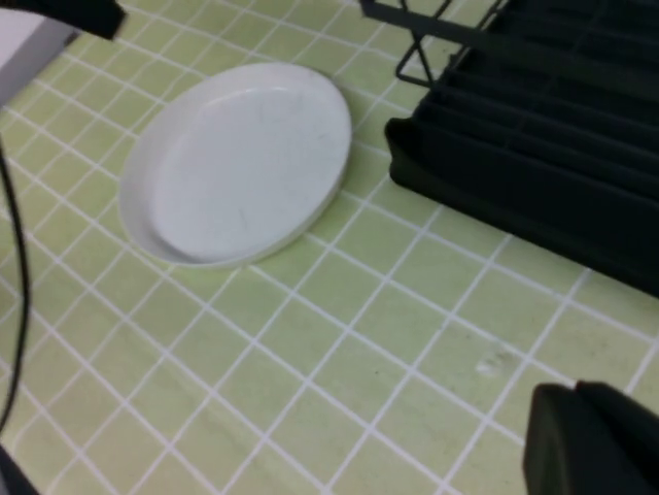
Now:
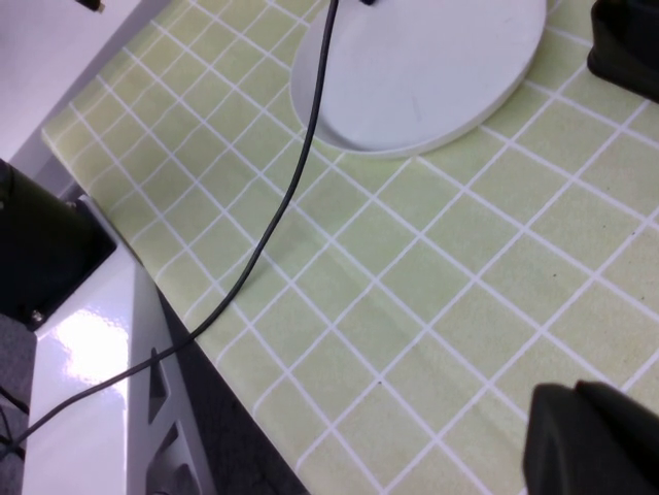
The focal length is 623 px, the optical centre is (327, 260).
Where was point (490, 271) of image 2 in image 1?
[320, 373]
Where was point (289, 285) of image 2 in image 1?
[123, 405]
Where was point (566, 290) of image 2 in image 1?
[388, 386]
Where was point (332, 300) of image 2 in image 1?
[168, 417]
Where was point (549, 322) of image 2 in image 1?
[375, 419]
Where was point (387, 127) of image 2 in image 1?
[217, 235]
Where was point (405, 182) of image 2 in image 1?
[237, 289]
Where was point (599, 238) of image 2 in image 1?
[412, 334]
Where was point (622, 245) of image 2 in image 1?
[432, 340]
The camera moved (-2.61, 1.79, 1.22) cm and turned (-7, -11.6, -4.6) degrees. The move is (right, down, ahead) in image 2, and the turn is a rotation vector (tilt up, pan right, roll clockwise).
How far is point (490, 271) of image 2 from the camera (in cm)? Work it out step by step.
Match in image 1: (320, 373)
Lens distortion: small
Without the rotation = (320, 373) rotated by (7, 11.6, 4.6) degrees = (441, 301)
Disparity in x = 441 - 490 = -49 px
Pixels from centre = 441 - 327 = 114 px
Depth = (focal length * move right - pixels from centre * move ahead) / disparity = (623 * (-2.61) - 114 * 1.22) / (-49) = (-1626.03 - 139.08) / (-49) = -1765.11 / (-49) = 36.0 cm
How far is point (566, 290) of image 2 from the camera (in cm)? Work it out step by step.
Match in image 1: (388, 386)
Lens distortion: small
Without the rotation = (388, 386) rotated by (7, 11.6, 4.6) degrees = (510, 321)
Disparity in x = 510 - 566 = -56 px
Pixels from centre = 510 - 327 = 183 px
Depth = (focal length * move right - pixels from centre * move ahead) / disparity = (623 * (-2.61) - 183 * 1.22) / (-56) = (-1626.03 - 223.26) / (-56) = -1849.29 / (-56) = 33.0 cm
